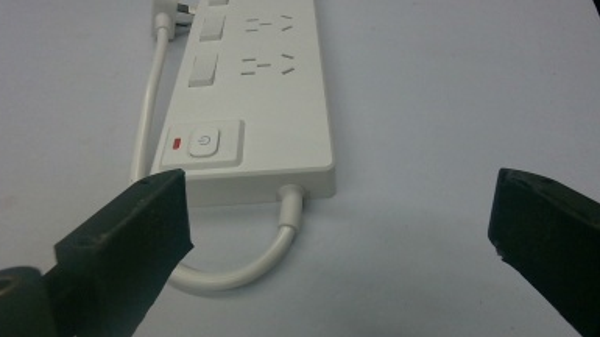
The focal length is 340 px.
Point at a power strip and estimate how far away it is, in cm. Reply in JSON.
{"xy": [254, 77], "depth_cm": 19.3}
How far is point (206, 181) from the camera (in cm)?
15.5
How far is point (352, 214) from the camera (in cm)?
16.5
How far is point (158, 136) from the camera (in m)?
0.20
